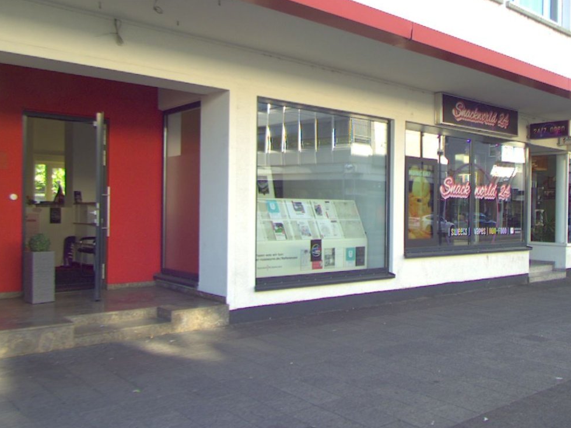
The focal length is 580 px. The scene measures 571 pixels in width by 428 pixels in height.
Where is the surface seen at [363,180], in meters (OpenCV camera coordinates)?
(1.30, -0.54, 9.60)

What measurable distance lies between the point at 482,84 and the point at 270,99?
3859 mm

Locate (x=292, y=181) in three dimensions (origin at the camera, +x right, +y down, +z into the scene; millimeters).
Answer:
(137, -602, 11046)

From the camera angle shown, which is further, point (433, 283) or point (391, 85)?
point (433, 283)

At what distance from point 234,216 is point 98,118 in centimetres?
253

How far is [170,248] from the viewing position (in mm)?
8774

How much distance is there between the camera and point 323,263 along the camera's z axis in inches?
342

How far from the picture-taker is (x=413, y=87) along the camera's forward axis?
9.24m

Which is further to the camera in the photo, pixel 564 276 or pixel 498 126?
pixel 564 276

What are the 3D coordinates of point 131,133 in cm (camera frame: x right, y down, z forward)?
(-220, -111, 838)

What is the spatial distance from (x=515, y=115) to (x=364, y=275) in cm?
486

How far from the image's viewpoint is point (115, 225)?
325 inches

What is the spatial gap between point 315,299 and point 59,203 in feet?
22.4

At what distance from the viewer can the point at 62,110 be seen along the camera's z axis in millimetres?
7853

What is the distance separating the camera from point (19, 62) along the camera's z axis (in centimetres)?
607

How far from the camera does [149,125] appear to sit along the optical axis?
8543 mm

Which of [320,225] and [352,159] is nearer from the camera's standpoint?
[320,225]

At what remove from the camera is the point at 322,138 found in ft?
34.0

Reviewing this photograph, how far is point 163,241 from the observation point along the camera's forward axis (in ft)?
28.5

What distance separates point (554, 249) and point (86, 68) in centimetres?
1089

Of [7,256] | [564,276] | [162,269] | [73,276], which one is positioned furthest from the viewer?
[564,276]

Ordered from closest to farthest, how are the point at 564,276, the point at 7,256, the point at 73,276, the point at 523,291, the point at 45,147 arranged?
the point at 7,256
the point at 73,276
the point at 523,291
the point at 564,276
the point at 45,147

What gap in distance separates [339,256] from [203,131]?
9.36 ft
